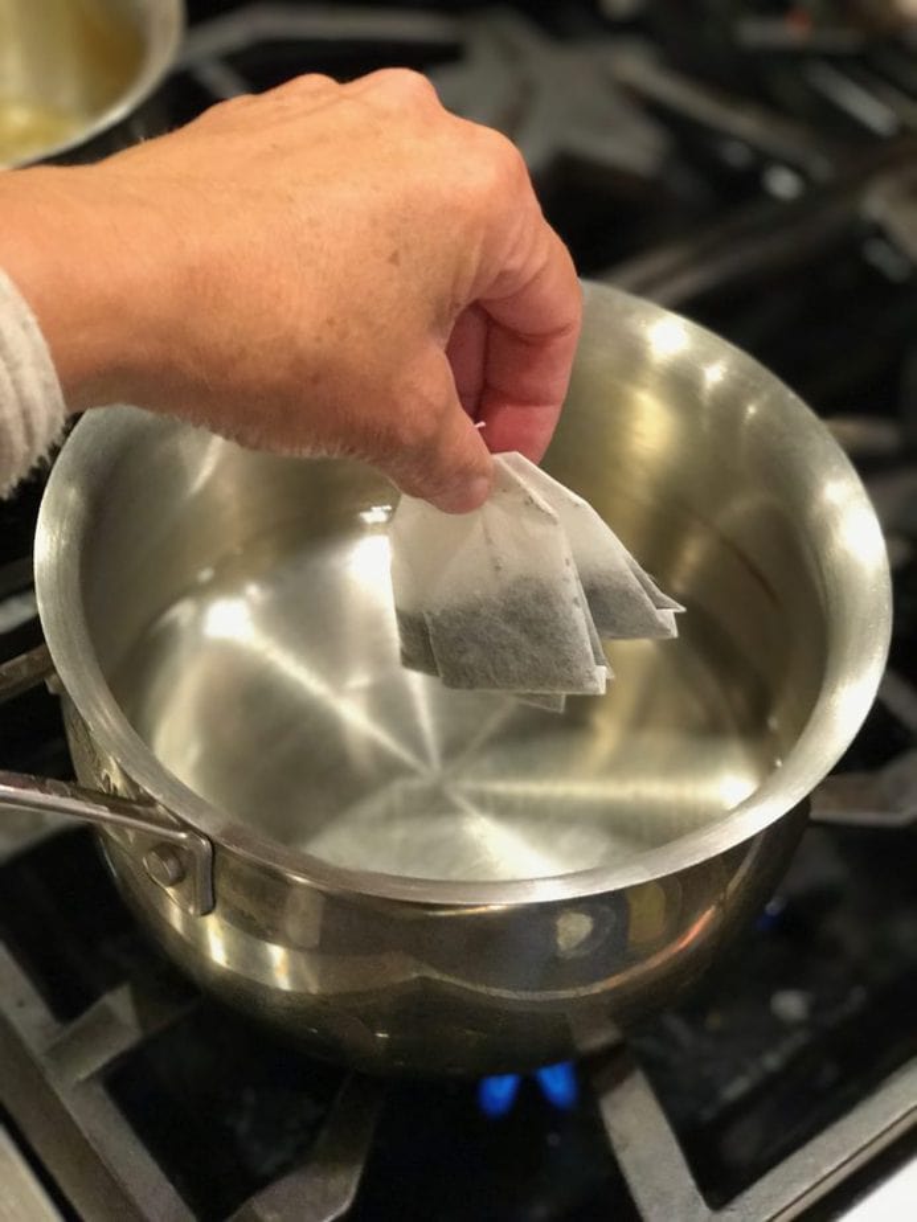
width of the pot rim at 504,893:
19.5 cm
